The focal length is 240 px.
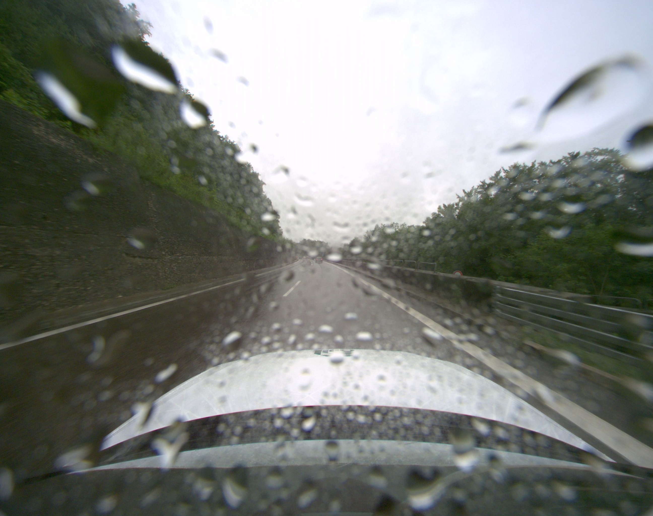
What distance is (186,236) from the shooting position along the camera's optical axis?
13.6m

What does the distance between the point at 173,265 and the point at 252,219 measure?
40221 mm

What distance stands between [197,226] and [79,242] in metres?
8.01

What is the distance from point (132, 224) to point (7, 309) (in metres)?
5.12

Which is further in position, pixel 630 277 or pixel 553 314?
pixel 630 277

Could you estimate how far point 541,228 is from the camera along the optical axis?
22200 mm

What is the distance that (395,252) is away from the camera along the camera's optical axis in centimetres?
4491

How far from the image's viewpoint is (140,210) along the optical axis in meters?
10.7

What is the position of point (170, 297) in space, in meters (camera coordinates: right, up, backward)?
(-6.51, -1.64, -9.92)

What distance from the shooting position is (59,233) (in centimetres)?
710

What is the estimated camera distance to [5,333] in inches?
192

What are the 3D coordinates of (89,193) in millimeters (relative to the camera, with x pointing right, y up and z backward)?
(-8367, 2155, -8442)

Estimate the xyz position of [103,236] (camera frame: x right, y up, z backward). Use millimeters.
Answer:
(-7885, 684, -8471)

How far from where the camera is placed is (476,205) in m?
22.4

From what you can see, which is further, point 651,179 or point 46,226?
point 651,179

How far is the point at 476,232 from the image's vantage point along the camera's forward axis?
23.8m

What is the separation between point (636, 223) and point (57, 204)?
34953 millimetres

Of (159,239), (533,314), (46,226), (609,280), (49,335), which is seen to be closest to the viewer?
(533,314)

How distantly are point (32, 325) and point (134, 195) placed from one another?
7036mm

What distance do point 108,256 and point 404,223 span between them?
55.4 meters

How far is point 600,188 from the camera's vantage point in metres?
22.9

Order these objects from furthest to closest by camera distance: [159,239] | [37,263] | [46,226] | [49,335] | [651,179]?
[651,179] > [159,239] > [46,226] > [37,263] > [49,335]
